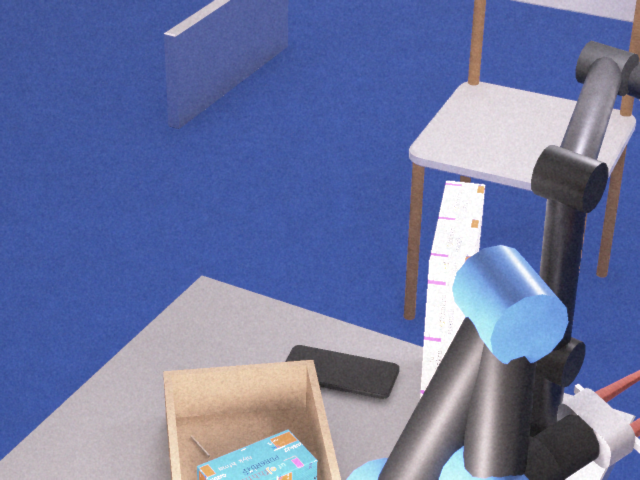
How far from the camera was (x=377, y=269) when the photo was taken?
3.584m

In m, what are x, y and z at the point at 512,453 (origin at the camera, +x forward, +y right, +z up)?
(1.440, 0.197, -0.219)

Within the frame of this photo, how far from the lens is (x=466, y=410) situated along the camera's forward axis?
57.39 inches

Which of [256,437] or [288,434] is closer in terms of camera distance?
[288,434]

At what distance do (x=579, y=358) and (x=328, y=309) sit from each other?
1.687m

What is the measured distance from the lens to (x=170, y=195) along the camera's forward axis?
387.6cm

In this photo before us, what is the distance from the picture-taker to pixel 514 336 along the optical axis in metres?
1.404

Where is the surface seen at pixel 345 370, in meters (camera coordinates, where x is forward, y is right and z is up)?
(1.969, 0.036, -0.183)

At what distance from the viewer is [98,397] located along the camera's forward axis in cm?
192.4

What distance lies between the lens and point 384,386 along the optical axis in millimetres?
1941

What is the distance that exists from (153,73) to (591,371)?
1914mm

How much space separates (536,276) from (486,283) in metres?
0.052

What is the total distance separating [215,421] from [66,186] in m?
2.141

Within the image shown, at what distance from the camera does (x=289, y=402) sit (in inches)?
74.81

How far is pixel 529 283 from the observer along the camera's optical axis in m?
1.402

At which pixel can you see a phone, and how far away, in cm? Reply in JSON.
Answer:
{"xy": [349, 371], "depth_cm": 196.7}

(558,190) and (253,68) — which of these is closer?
(558,190)

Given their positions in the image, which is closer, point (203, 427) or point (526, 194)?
point (203, 427)
